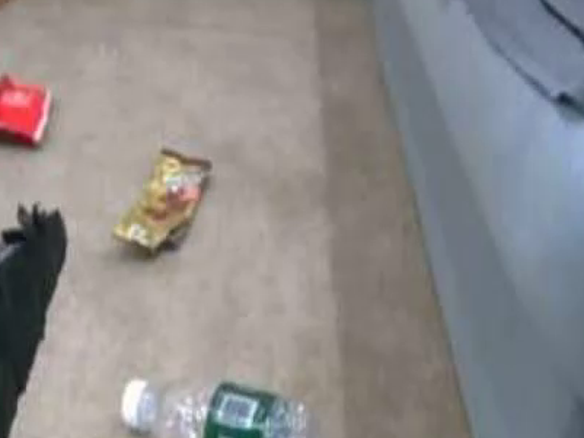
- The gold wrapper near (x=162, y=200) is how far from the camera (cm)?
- around 94.8 cm
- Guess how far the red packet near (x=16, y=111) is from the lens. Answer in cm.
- around 107.2 cm
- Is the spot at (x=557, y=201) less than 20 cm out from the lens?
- no
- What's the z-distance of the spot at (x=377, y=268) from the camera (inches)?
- around 34.6 in
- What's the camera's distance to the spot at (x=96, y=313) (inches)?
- around 30.5 in
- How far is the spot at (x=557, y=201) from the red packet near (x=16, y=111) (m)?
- around 0.874 m
